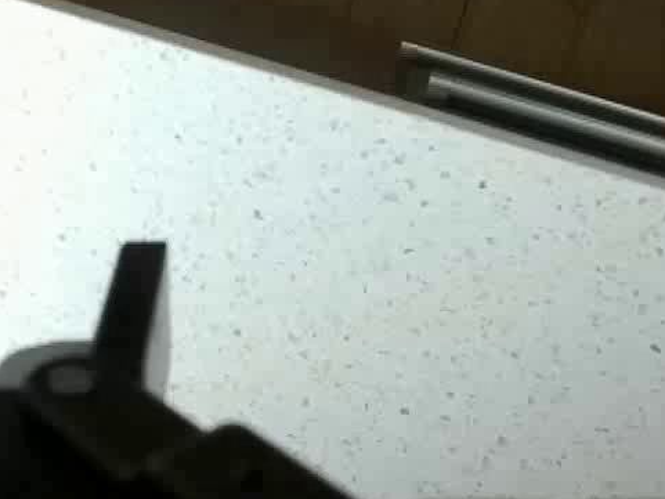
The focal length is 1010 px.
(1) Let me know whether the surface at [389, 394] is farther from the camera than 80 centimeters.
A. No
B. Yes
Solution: A. No
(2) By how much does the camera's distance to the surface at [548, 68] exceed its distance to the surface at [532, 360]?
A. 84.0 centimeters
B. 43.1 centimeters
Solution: A. 84.0 centimeters
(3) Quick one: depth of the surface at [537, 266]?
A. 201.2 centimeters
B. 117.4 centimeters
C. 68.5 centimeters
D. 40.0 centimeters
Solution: D. 40.0 centimeters
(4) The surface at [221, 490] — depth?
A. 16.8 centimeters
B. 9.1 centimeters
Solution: B. 9.1 centimeters
